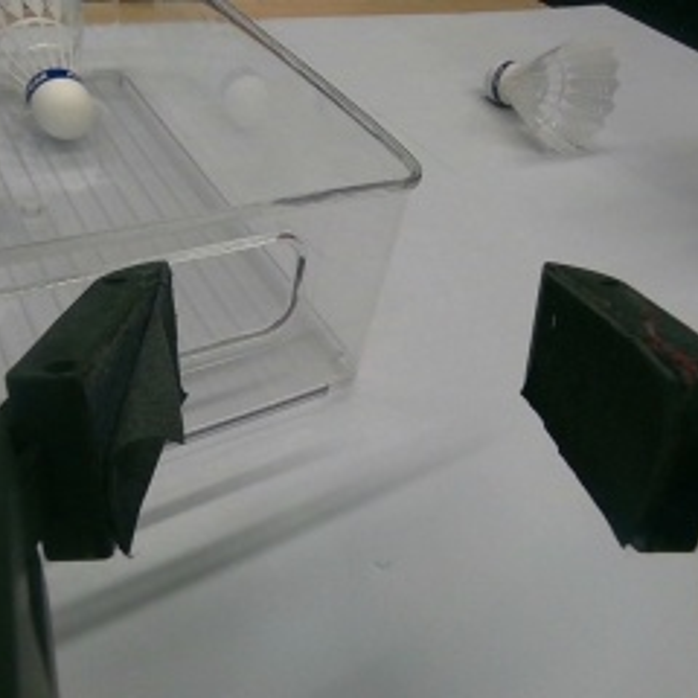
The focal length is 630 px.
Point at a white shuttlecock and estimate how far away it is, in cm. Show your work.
Position in the image: (559, 88)
Endpoints: (487, 97), (612, 97)
Apparent size = 612 − 487 = 125 px
True size ≈ 7.6 cm
Depth = focal length × true size ÷ apparent size = 630 × 7.6 ÷ 125 = 38.3 cm
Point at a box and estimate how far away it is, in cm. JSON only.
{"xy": [234, 175], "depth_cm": 27.6}
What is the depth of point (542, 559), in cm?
17.6
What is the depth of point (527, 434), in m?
0.21
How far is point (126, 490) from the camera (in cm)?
8.5
